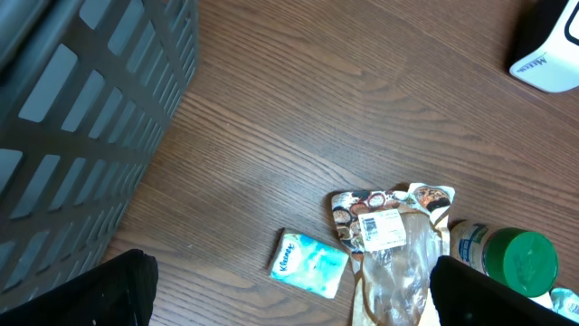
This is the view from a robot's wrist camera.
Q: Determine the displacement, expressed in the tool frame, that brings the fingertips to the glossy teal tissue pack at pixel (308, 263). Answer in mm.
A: Right by 20 mm; down by 158 mm; forward by 162 mm.
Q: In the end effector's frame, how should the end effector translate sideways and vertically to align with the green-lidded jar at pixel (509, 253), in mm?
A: Right by 218 mm; down by 135 mm.
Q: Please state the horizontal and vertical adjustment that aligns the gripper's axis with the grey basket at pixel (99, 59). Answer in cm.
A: Left by 8.0 cm; up by 5.8 cm.
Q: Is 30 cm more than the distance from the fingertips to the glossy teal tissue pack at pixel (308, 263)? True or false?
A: True.
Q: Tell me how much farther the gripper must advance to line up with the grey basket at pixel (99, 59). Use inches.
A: 2.3 in.
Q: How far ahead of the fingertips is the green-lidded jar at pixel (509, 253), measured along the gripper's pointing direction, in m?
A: 0.150 m.
